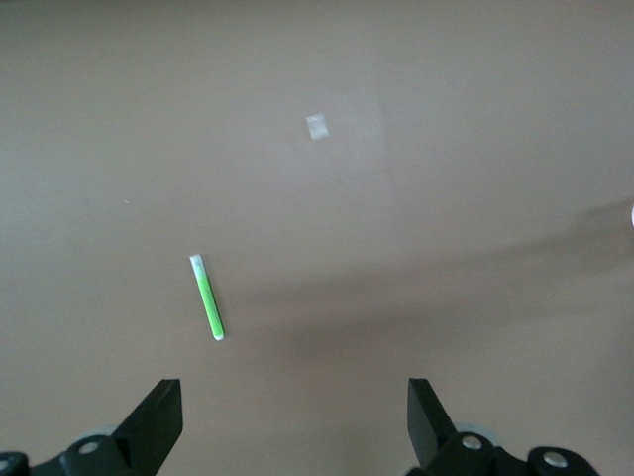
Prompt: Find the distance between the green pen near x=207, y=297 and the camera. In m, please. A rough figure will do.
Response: 0.57

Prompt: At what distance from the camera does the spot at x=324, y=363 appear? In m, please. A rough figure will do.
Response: 0.58

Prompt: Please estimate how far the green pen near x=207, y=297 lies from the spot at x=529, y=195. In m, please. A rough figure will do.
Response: 0.49

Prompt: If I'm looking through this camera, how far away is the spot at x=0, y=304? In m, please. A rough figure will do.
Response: 0.60

